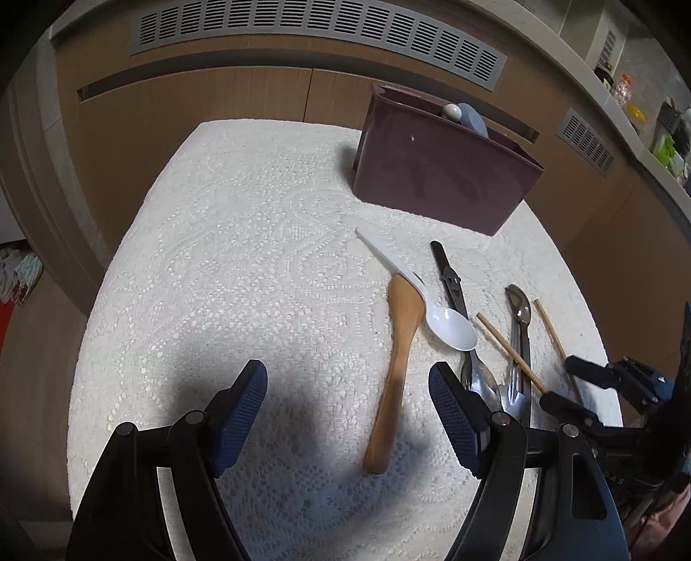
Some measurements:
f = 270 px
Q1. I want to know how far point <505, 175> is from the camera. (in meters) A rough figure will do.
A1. 0.21

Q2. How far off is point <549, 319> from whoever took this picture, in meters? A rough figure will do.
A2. 0.22

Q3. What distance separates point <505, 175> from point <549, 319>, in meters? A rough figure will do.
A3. 0.16

